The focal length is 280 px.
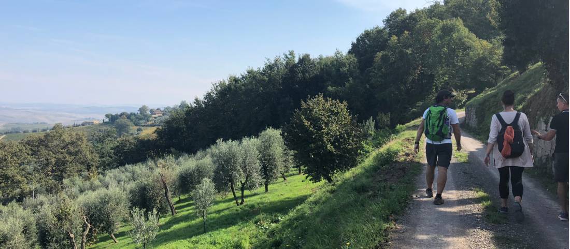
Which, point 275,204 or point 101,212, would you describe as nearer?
point 275,204

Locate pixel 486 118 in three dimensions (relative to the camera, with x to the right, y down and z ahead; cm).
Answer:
(1467, -42, 2048)

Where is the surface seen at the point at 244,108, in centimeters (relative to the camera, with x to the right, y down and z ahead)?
(-1023, -409, 7162)

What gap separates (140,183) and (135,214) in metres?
18.5

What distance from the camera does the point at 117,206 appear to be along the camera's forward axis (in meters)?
36.8

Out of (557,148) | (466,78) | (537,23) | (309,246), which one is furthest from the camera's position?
(466,78)

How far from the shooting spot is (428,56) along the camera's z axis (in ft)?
137

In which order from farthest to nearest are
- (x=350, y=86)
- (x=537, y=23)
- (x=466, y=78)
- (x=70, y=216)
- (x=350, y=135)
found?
(x=350, y=86), (x=466, y=78), (x=70, y=216), (x=350, y=135), (x=537, y=23)

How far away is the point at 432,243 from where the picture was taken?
5.29 meters

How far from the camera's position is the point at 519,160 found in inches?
216

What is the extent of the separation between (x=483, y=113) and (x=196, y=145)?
223ft

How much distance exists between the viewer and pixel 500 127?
5.63m

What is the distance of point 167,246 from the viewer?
23453 mm

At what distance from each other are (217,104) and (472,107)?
65150 mm

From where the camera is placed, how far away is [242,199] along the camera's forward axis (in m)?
33.6

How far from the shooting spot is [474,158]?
12203 millimetres

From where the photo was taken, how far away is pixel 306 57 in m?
70.8

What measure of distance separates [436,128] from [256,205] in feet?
78.1

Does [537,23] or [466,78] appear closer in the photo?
[537,23]

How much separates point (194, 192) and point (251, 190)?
9.11 m

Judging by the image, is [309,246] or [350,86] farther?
[350,86]

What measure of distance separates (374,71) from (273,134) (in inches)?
897

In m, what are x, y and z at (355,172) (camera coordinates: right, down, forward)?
(3.49, 2.37, 13.97)
